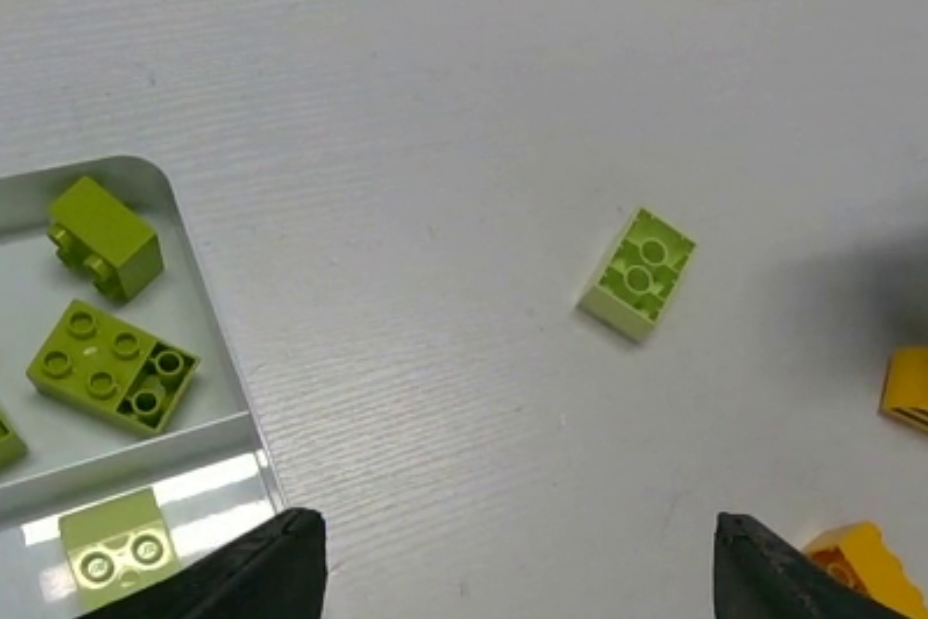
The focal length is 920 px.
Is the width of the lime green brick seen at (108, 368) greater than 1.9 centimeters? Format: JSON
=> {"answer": true}
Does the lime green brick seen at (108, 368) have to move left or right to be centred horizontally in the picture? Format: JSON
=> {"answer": "right"}
